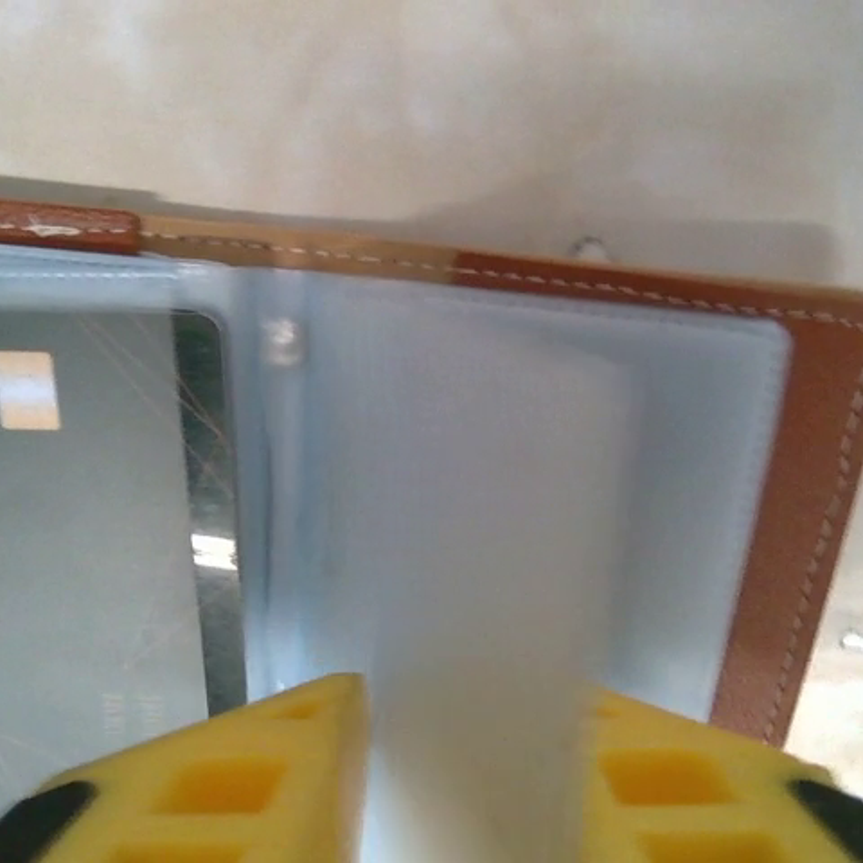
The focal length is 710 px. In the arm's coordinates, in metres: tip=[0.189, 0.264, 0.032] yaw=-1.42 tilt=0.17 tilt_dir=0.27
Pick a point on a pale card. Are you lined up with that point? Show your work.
Pale card: at (484, 542)
Where the gripper would land: (444, 641)
Gap right in the image ≈ 0.006 m
Gap up in the image ≈ 0.015 m
Image right, in the arm's axes = (cos(yaw), sin(yaw)) = (cos(-1.42), sin(-1.42)) = (0.150, -0.989)
Image up, in the arm's axes = (-sin(yaw), cos(yaw)) = (0.989, 0.150)
Move = gap right * image right + gap up * image up = 0.006 * (0.150, -0.989) + 0.015 * (0.989, 0.150) = (0.016, -0.004) m
Goal = tip + move = (0.189, 0.264) + (0.016, -0.004) = (0.205, 0.260) m
Distance to move = sqrt(0.016^2 + (-0.004)^2) = 0.016 m
Lined up (within 0.02 m)? 0.016 < 0.02, so yes
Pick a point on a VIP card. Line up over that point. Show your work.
VIP card: at (27, 542)
Where the gripper would land: (444, 641)
Gap right in the image ≈ -0.061 m
Gap up in the image ≈ 0.016 m
Image right, in the arm's axes = (cos(yaw), sin(yaw)) = (cos(-1.42), sin(-1.42)) = (0.150, -0.989)
Image up, in the arm's axes = (-sin(yaw), cos(yaw)) = (0.989, 0.150)
Move = gap right * image right + gap up * image up = -0.061 * (0.150, -0.989) + 0.016 * (0.989, 0.150) = (0.007, 0.063) m
Goal = tip + move = (0.189, 0.264) + (0.007, 0.063) = (0.196, 0.327) m
Distance to move = sqrt(0.007^2 + 0.063^2) = 0.063 m
Lined up already (within 0.02 m)? 0.063 >= 0.02, so no
